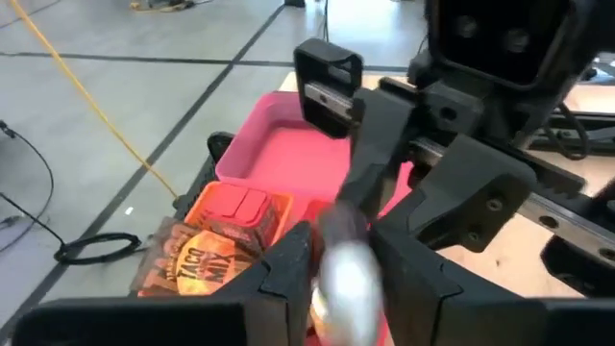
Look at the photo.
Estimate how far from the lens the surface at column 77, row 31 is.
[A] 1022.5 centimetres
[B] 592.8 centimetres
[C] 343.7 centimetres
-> C
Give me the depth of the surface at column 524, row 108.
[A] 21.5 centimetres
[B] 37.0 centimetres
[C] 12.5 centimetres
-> C
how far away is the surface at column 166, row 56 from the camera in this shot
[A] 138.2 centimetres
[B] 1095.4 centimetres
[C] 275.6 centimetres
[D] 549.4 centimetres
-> C
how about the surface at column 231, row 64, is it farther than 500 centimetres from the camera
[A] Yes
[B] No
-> B
